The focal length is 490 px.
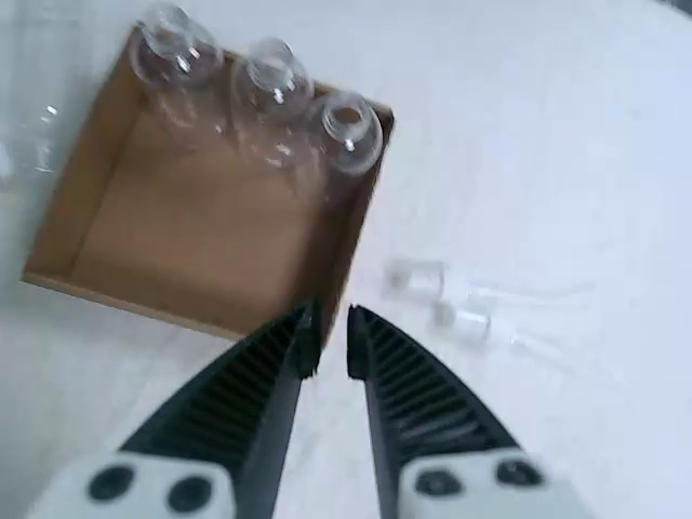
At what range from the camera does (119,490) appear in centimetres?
6.5

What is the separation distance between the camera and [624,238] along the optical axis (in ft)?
1.144

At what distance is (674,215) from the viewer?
35.8 centimetres

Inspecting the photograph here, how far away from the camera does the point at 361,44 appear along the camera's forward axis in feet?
1.145

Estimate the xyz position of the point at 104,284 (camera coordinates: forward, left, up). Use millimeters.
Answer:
(293, 151, -15)

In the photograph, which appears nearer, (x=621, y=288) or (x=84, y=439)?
(x=84, y=439)

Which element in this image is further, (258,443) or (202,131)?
(202,131)

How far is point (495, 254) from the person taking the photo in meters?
0.333

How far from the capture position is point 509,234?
33.7 centimetres

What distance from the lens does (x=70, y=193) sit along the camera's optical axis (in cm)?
26.4

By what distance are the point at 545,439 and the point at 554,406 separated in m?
0.022

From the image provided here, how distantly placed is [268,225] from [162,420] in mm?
235

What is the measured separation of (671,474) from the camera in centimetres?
32.2

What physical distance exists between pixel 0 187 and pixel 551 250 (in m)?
0.355

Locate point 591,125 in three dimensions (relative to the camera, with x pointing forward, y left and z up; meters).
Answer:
(0.362, -0.174, 0.099)

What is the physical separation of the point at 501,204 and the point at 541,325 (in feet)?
0.285

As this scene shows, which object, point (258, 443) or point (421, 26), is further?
point (421, 26)

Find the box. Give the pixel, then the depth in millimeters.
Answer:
[88, 275], 292 millimeters
